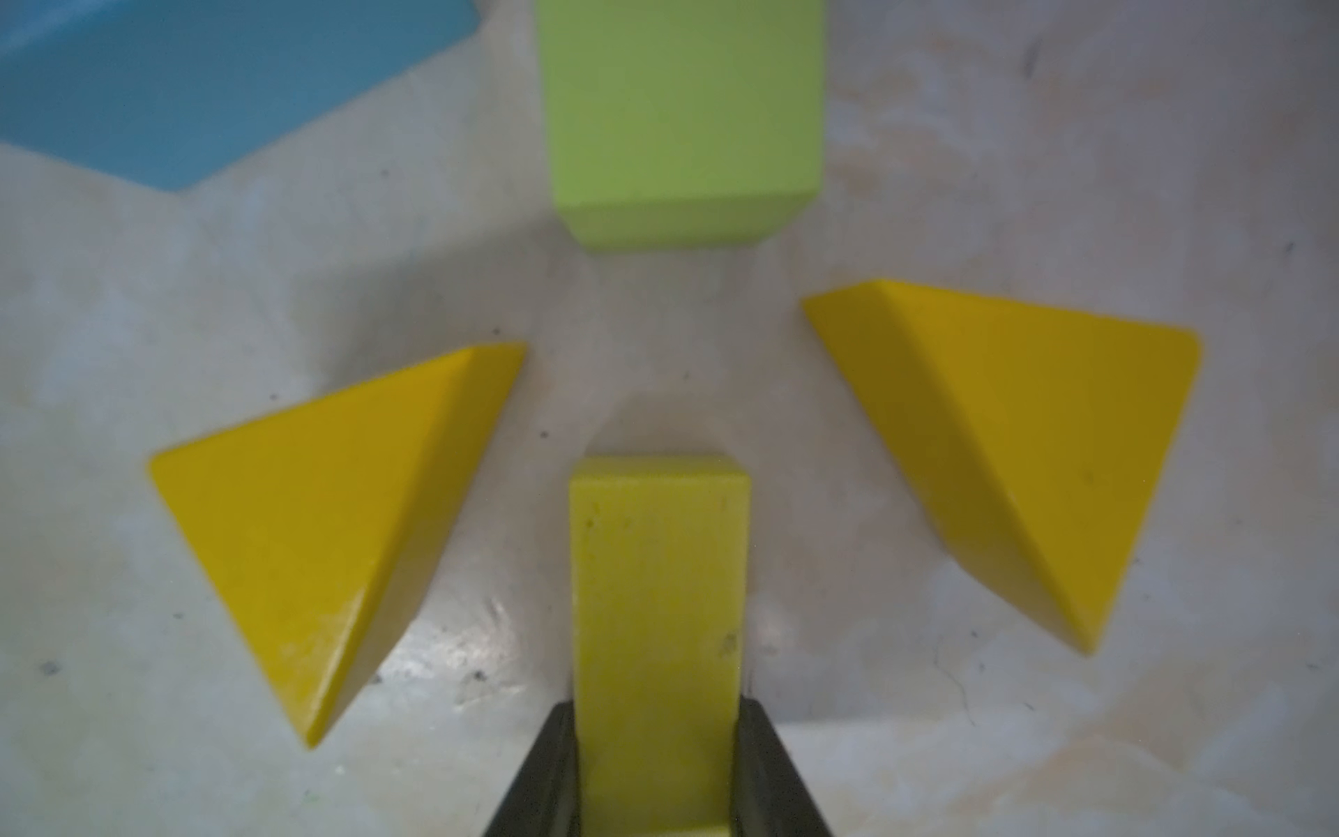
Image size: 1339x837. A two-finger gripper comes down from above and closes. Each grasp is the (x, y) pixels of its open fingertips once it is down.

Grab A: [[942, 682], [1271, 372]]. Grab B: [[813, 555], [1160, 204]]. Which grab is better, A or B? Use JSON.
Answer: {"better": "B", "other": "slips"}

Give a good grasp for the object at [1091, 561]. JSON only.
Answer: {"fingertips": [[842, 492], [1136, 283]]}

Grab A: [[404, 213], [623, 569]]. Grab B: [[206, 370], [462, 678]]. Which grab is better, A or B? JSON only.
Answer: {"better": "B", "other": "slips"}

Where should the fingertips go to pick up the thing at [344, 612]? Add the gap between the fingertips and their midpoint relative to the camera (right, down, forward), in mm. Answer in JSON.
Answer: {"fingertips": [[183, 266], [535, 688]], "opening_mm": 83, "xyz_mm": [-47, 9, 78]}

